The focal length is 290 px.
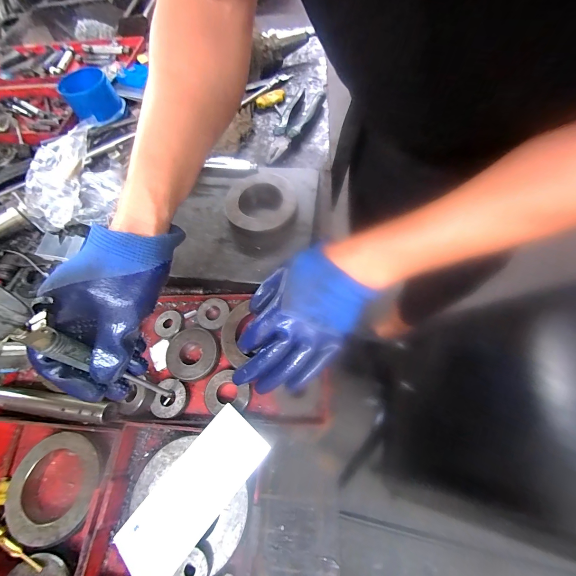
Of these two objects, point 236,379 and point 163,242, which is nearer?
point 163,242

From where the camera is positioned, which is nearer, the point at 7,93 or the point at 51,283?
the point at 51,283

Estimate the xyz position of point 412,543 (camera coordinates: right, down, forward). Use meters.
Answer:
(0.350, 0.718, 0.807)

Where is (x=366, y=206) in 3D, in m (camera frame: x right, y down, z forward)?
(0.131, -0.135, 0.476)

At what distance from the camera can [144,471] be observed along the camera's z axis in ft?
0.926

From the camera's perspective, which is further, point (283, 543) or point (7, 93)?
point (7, 93)

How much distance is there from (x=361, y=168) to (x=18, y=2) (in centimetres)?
260.1

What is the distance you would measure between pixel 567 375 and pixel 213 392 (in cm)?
34.1

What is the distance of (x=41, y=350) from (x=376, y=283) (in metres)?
0.260

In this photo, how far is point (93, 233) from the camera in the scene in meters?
0.220

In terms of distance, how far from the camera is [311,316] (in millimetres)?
273

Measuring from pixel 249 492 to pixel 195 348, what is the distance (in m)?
0.166

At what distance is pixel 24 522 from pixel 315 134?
0.634m

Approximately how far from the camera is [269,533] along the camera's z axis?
10.69 inches

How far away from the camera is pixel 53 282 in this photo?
0.202 m

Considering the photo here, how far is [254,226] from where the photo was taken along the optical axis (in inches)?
14.67

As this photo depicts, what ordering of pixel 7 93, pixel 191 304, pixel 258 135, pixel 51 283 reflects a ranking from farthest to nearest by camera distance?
1. pixel 7 93
2. pixel 258 135
3. pixel 191 304
4. pixel 51 283

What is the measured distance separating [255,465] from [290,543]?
0.077 meters

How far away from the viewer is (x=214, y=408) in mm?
311

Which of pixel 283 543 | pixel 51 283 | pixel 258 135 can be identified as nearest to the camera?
pixel 51 283

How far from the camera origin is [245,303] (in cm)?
35.5

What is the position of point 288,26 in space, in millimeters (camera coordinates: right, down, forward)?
(1, -537, 588)

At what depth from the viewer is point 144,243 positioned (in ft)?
0.717
